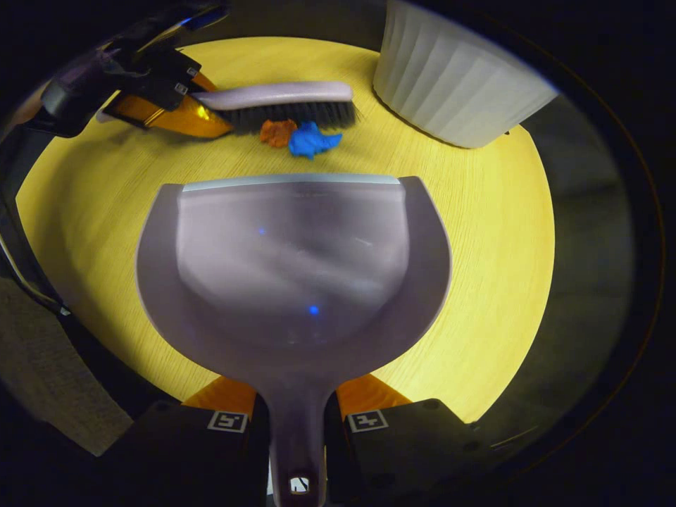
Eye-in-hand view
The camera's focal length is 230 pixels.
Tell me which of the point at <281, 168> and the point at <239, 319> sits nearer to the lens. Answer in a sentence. Of the point at <281, 168> and the point at <239, 319>, the shallower in depth is the point at <239, 319>.
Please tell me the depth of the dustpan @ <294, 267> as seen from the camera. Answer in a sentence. The estimated depth of the dustpan @ <294, 267> from the camera is 15.8 centimeters.
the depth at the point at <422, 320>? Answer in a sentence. Along the camera's viewing axis, the point at <422, 320> is 12.6 centimeters out.
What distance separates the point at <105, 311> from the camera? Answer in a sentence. Along the camera's viewing axis, the point at <105, 311> is 13.4 centimeters out.
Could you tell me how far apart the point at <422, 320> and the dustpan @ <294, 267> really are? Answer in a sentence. The distance from the point at <422, 320> to the dustpan @ <294, 267> is 9.6 centimeters.
